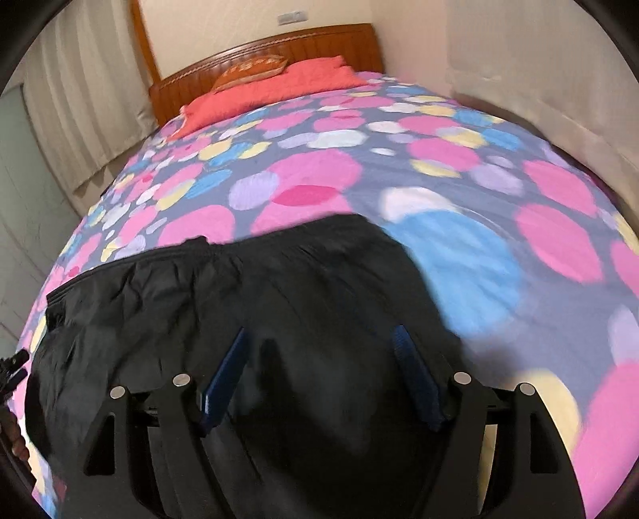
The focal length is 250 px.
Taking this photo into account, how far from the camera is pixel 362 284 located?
171mm

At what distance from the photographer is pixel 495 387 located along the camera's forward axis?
0.122 metres

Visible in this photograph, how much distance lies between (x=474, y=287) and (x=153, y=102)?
1.854m

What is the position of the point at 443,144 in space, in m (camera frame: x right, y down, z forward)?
(0.210, -0.214, 0.350)

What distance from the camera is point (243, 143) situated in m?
0.511

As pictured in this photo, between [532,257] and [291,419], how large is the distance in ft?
0.825

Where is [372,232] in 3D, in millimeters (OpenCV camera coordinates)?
(42, -29, 201)

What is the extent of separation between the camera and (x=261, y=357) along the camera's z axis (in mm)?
143

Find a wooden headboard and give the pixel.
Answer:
[320,44]

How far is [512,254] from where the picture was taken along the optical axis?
184mm

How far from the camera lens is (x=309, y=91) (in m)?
0.812

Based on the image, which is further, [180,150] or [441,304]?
[180,150]

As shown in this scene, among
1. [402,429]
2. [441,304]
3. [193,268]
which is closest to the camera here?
[402,429]

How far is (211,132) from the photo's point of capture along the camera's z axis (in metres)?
0.730

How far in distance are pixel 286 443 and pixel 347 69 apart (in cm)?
128.4

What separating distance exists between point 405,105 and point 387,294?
63.2cm

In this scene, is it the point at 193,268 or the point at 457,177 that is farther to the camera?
the point at 457,177

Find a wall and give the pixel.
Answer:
(539,79)

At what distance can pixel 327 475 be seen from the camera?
9.4cm
